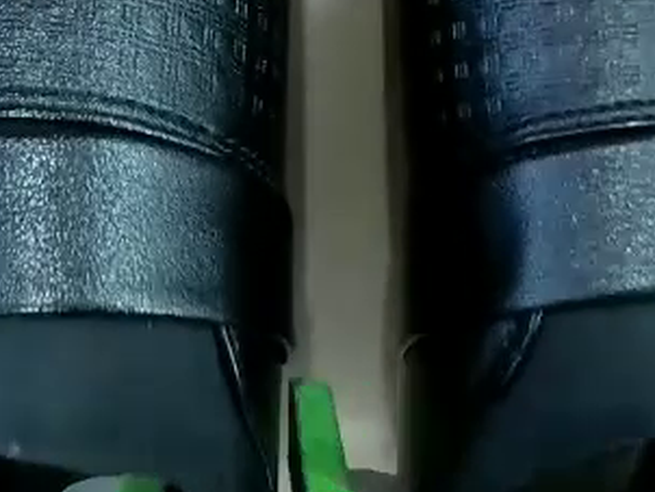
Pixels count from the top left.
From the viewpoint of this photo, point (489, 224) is 4.4 in away.
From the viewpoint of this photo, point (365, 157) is 7.0 in away.
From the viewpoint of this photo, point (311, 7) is 6.4 in away.
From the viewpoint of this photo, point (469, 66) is 4.6 in away.
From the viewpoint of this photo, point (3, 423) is 3.4 in away.
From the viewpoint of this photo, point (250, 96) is 4.3 in away.
